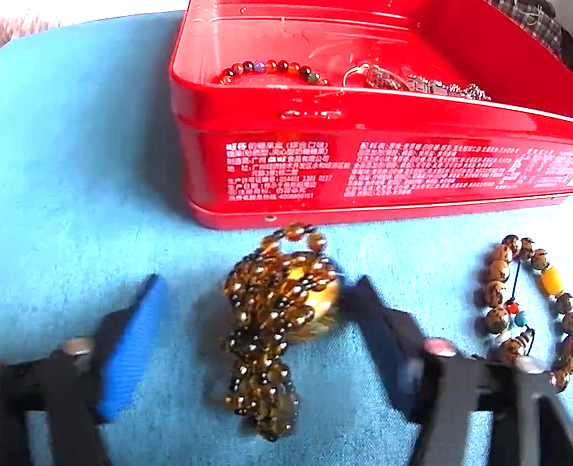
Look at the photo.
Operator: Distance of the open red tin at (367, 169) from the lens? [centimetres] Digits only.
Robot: 11.5
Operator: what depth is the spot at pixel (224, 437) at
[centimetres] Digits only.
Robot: 9.4
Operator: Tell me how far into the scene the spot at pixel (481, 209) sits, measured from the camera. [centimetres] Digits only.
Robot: 15.3
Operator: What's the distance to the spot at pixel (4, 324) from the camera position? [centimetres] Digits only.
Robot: 9.7
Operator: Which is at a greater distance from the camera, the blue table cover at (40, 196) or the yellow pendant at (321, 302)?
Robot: blue table cover
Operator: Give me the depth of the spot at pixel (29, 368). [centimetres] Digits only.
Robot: 5.9
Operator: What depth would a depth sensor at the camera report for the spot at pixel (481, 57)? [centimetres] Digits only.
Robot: 23.0
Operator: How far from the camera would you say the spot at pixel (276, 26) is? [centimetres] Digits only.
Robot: 25.1
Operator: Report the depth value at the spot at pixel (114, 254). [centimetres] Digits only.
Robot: 12.4
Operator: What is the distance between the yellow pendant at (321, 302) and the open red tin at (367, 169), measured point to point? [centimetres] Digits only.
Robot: 4.9
